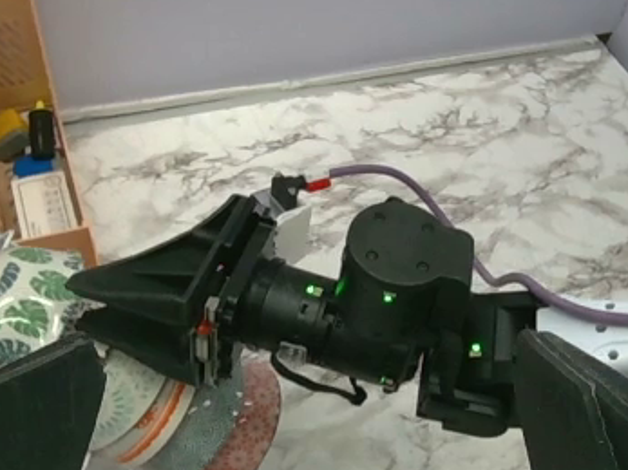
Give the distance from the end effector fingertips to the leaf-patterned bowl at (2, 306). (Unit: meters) 0.338
